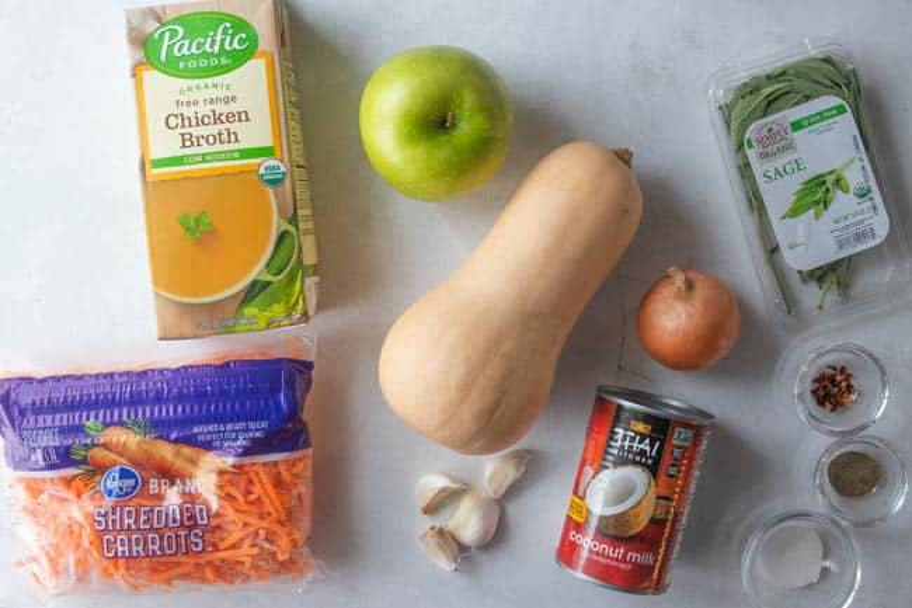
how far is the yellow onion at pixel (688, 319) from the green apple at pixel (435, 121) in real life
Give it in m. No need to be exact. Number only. 0.19
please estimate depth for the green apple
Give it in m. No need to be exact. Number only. 0.75
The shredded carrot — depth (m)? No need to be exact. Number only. 0.79
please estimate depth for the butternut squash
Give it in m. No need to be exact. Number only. 0.76
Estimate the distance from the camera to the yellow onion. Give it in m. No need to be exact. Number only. 0.78
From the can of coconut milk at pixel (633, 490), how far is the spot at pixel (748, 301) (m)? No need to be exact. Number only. 0.15
